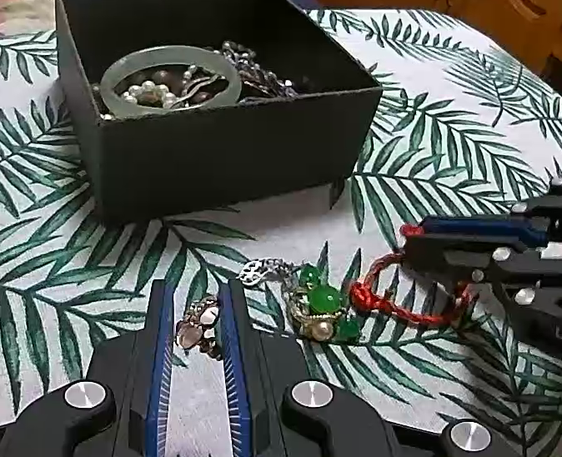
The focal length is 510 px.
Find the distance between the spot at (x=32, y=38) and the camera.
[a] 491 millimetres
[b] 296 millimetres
b
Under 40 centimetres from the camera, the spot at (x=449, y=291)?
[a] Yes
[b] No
a
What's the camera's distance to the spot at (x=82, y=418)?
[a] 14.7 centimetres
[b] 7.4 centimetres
b
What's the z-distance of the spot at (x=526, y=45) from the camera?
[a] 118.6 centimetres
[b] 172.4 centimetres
a
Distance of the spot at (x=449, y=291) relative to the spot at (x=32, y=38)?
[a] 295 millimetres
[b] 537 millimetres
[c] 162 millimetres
a
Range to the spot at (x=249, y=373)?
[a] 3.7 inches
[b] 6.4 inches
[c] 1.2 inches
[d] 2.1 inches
a
